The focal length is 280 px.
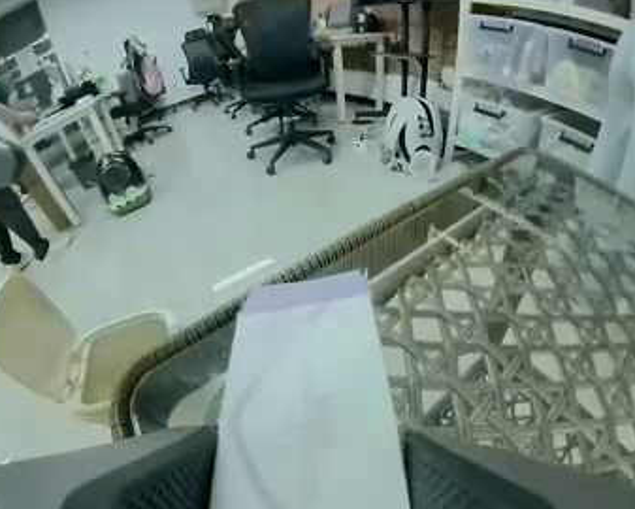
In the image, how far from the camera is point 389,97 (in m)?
2.636

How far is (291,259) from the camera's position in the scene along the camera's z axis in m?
1.233

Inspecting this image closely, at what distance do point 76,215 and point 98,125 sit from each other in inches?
27.40

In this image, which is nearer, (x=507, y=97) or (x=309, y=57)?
(x=507, y=97)

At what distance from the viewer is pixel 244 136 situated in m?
2.574

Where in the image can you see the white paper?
(304,428)

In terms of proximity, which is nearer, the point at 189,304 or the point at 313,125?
the point at 189,304

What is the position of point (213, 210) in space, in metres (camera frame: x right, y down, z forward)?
(-0.606, -0.269, 1.624)

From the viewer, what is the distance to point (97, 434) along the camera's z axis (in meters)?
0.717

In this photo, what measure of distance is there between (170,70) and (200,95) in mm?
667

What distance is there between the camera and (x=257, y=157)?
84.01 inches

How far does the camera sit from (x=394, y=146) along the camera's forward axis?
5.398 ft

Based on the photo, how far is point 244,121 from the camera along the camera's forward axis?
2.976 m

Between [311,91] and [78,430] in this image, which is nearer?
[78,430]

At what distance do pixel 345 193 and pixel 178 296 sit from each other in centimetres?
102.5

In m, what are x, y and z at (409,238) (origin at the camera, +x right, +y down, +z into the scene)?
(0.096, -0.018, 0.289)

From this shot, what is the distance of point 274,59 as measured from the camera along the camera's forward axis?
175.9cm

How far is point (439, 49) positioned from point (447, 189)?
2.483 m
